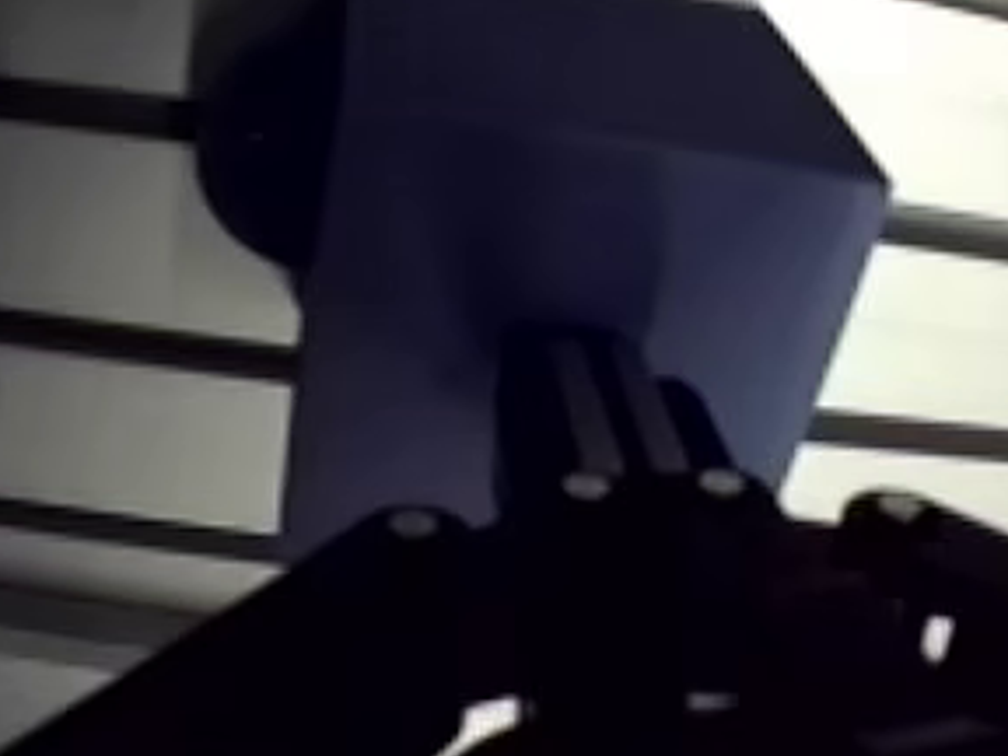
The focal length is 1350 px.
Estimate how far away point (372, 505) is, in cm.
19.4
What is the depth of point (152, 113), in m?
0.250
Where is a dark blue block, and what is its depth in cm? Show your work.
Location: (603, 173)
Endpoints: (316, 249), (845, 310)
Span in pixels = sqrt((845 - 316)^2 + (310 - 249)^2) = 533 px
True span: about 7.4 cm
Distance from the camera = focal length * true span / span in pixels = 1350 * 7.4 / 533 = 18.7 cm
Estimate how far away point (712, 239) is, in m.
0.175
